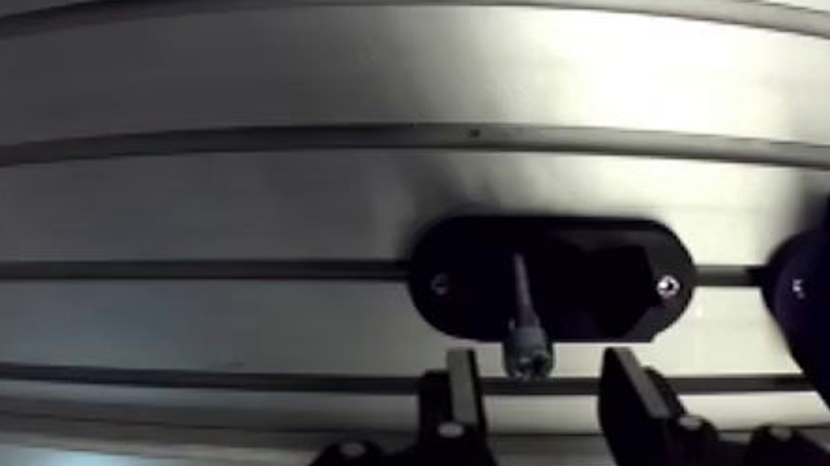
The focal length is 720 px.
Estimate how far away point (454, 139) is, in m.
0.242
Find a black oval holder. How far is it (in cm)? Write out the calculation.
Pixel: (617, 281)
Endpoints: (409, 276), (695, 282)
Apparent size = √((695 - 409)² + (282 - 276)²) = 286 px
Physical size ≈ 10.4 cm
Depth = focal length · physical size / apparent size = 720 · 10.4 / 286 = 26.2 cm
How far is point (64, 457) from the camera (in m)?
0.293
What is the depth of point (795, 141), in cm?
23.0
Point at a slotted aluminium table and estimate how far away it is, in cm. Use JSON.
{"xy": [186, 191], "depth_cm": 24.8}
